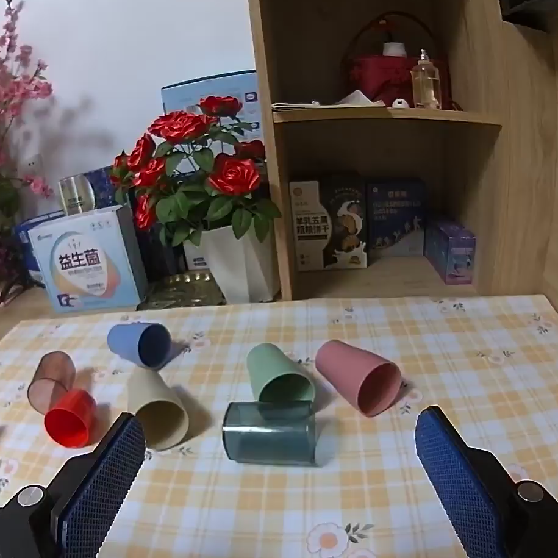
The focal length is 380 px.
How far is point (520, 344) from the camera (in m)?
0.533
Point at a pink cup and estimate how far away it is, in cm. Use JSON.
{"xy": [362, 377], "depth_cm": 41.9}
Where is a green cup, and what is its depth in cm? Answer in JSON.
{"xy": [268, 366], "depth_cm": 45.7}
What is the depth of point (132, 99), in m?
0.876
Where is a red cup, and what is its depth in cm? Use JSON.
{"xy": [67, 421], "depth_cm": 45.4}
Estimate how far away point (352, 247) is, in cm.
88.4
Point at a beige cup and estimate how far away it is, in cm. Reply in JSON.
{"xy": [152, 397], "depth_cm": 41.4}
